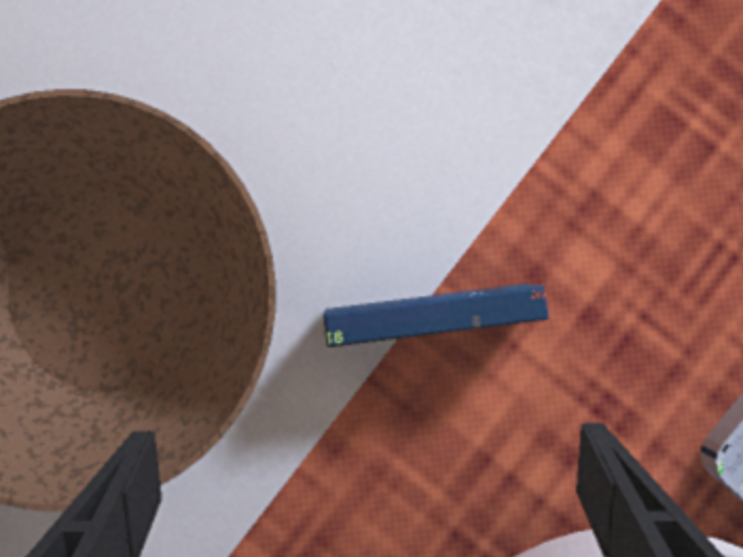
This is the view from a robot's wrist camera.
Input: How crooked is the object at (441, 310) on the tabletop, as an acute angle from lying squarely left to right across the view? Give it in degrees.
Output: Roughly 7 deg.
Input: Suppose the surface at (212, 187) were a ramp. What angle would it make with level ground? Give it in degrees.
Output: Roughly 60 deg.
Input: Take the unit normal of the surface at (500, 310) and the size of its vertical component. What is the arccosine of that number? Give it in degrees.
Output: Roughly 1 deg.
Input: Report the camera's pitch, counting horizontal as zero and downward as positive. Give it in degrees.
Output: Roughly 88 deg.
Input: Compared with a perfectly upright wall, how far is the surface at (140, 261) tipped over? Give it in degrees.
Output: Roughly 90 deg.
